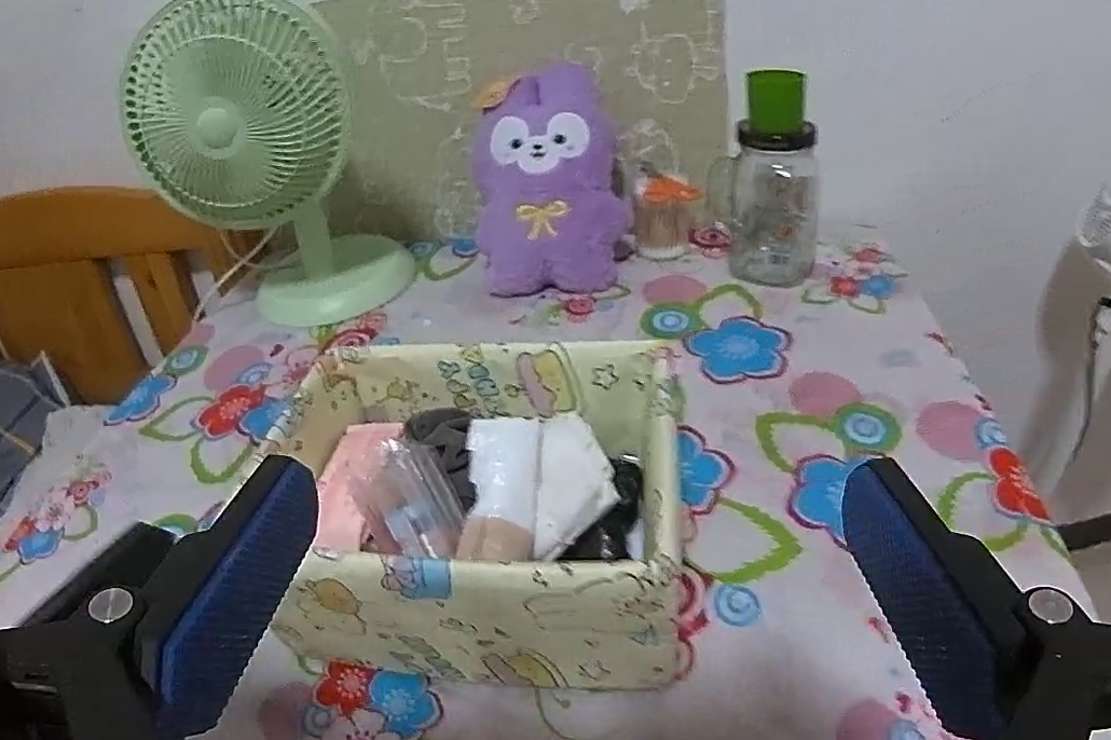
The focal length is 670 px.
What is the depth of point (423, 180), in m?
0.720
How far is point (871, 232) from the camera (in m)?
0.661
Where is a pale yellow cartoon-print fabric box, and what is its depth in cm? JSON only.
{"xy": [454, 621], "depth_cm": 23.7}
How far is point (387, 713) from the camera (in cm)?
25.6
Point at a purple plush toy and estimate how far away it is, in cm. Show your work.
Location: (550, 222)
Edge pixels: (477, 184), (611, 175)
Size in the image = √((611 - 477)² + (184 - 175)²) = 134 px
Real size ≈ 12.4 cm
Depth = focal length × real size / size in the image = 670 × 12.4 / 134 = 62.0 cm
